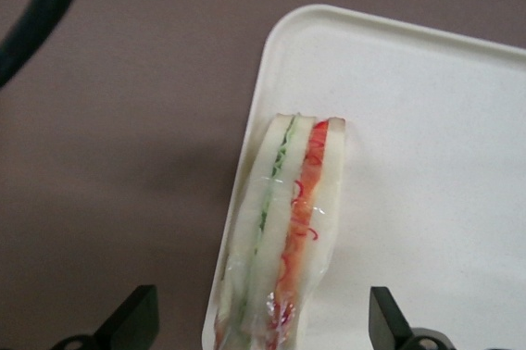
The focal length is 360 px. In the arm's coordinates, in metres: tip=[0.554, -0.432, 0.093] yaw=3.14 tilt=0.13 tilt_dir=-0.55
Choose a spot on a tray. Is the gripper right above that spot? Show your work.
Tray: at (464, 213)
Going straight down, the gripper lands at: (266, 291)
Offset right in the image ≈ 0.117 m
Offset up in the image ≈ 0.018 m
Image right, in the arm's axes = (cos(yaw), sin(yaw)) = (cos(3.14), sin(3.14)) = (-1.000, 0.002)
Image up, in the arm's axes = (-sin(yaw), cos(yaw)) = (-0.002, -1.000)
Move = offset right * image right + offset up * image up = 0.117 * (-1.000, 0.002) + 0.018 * (-0.002, -1.000) = (-0.117, -0.018) m
Goal = tip + move = (0.554, -0.432) + (-0.117, -0.018) = (0.437, -0.450) m
Distance to move = sqrt((-0.117)^2 + (-0.018)^2) = 0.118 m
Lined up (within 0.02 m)? 0.118 >= 0.02, so no
